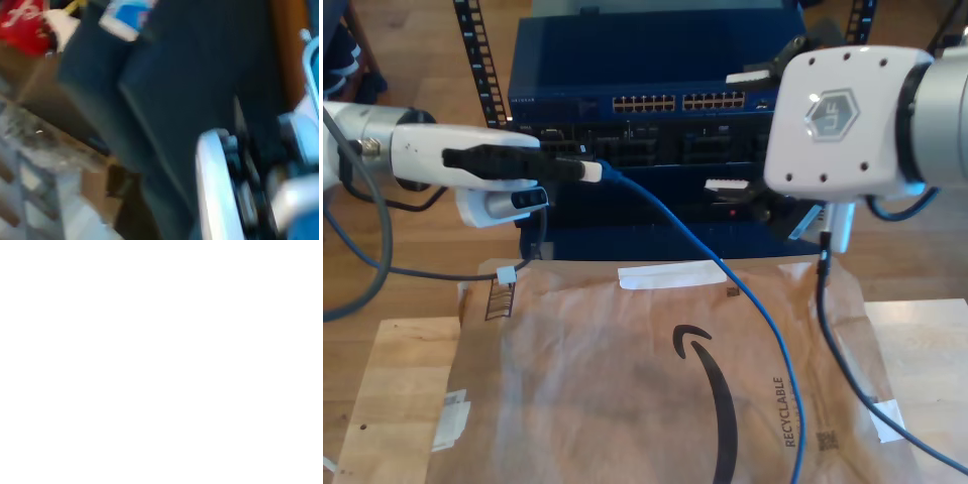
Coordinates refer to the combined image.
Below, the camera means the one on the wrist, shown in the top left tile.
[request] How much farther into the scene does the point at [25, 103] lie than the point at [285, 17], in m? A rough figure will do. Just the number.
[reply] 0.6
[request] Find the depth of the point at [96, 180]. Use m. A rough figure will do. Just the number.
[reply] 3.5
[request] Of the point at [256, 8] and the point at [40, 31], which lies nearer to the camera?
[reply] point at [256, 8]
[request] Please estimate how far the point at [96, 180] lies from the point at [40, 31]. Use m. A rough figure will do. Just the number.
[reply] 0.8
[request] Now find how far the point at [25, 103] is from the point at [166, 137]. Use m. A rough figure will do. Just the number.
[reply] 1.3
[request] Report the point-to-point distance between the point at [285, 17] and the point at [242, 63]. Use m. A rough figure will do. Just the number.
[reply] 0.3
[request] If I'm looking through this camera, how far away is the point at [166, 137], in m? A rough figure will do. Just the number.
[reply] 2.3
